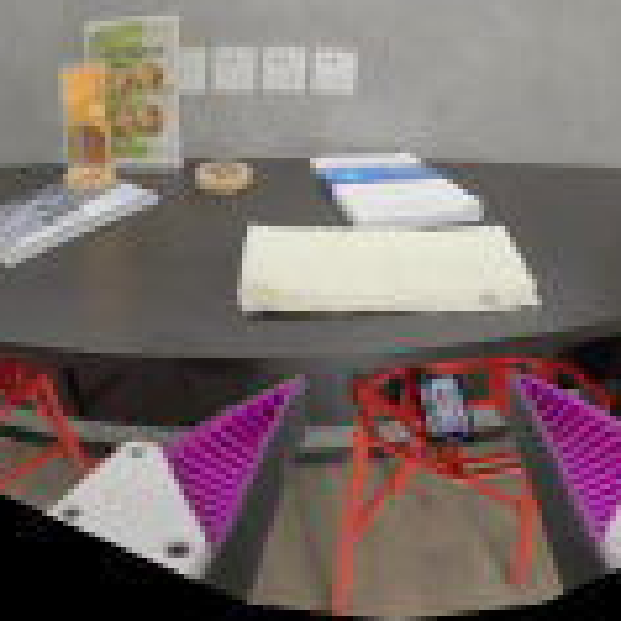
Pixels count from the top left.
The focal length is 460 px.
**Question:** Estimate the distance that separates the pale cream towel at (386, 271) and the booklet at (60, 218). A rough figure will do. Say it as you would aloud.
**Answer:** fifty-two centimetres

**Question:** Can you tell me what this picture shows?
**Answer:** A gripper with purple ridged fingers faces a dark table holding a folded cream cloth, a white stack with a blue band, a roll of tape and some upright cards, with red chairs below and wall sockets behind.

**Question:** Need depth of the dark table at (123, 292) from the camera. A rough figure will do. Say it as you would aloud.
**Answer:** fifty-three centimetres

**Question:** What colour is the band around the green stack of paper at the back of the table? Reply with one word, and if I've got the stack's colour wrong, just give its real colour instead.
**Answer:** White

**Question:** How far does the point at (128, 102) lie from the point of view of this shot? A rough figure will do. Say it as you would aloud.
**Answer:** eighty centimetres

**Question:** what is distance of the booklet at (60, 218) to the camera
A rough figure will do. Say it as you would aloud.
**Answer:** sixty-six centimetres

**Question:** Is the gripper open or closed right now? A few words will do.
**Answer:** It's open.

